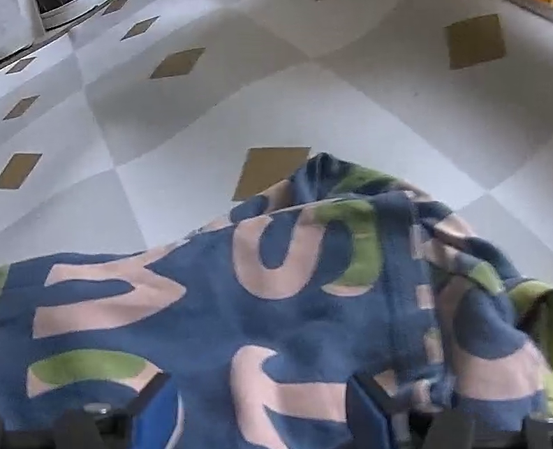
<question>closest to cam between the point at (418, 17) and the point at (86, 74)?
a) the point at (418, 17) b) the point at (86, 74)</question>
<answer>a</answer>
<question>please estimate depth for the point at (379, 59)
a) 129.8 cm b) 36.3 cm c) 84.9 cm d) 55.5 cm</question>
<answer>b</answer>
<question>Tell me: the point at (74, 376) or the point at (166, 26), which is nearer the camera?
a) the point at (166, 26) b) the point at (74, 376)</question>
<answer>b</answer>
